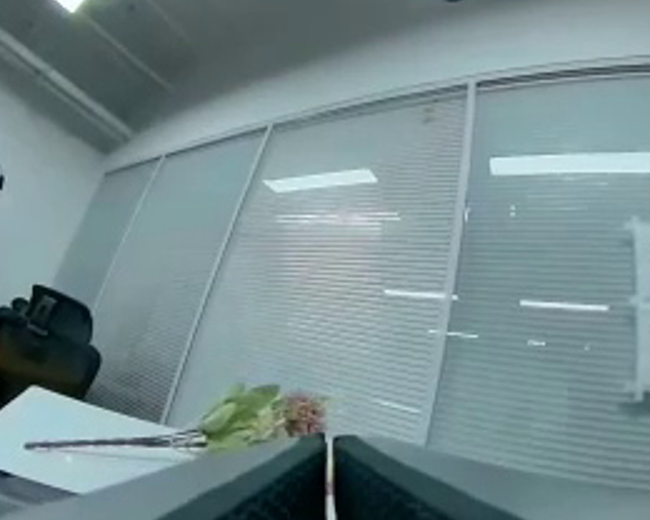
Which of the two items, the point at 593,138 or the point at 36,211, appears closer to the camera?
the point at 593,138

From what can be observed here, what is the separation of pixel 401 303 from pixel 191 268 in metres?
1.270

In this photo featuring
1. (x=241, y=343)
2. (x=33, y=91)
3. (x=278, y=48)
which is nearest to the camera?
(x=241, y=343)

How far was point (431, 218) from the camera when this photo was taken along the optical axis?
53.47 inches

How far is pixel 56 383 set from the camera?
1.387 m

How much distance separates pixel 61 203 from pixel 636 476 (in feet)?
14.925

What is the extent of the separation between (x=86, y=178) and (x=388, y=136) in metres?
3.496

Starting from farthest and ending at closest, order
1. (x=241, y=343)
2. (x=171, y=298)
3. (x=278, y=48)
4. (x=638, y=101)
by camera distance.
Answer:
(x=278, y=48), (x=171, y=298), (x=241, y=343), (x=638, y=101)

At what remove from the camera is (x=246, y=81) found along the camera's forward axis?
2.625 m

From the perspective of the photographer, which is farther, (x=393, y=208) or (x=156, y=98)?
(x=156, y=98)

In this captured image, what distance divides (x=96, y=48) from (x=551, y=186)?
4.293 meters

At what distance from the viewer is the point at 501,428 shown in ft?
3.201

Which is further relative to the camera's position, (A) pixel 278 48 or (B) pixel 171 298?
(A) pixel 278 48

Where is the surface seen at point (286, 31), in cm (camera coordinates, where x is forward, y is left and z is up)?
(263.9, 30.4, 177.9)

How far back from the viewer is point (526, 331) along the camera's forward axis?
1.040 m

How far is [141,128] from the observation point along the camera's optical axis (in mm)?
3476

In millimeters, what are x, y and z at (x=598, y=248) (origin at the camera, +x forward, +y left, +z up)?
(999, -830, 28)

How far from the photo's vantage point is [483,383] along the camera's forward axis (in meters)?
1.051

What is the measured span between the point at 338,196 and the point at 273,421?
1.339 m

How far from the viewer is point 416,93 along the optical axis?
163.0 centimetres

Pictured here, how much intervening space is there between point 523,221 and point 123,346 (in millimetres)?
2245

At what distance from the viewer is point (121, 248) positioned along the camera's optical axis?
2.680 metres

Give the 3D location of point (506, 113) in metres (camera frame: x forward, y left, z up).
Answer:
(1.345, -0.718, 0.576)
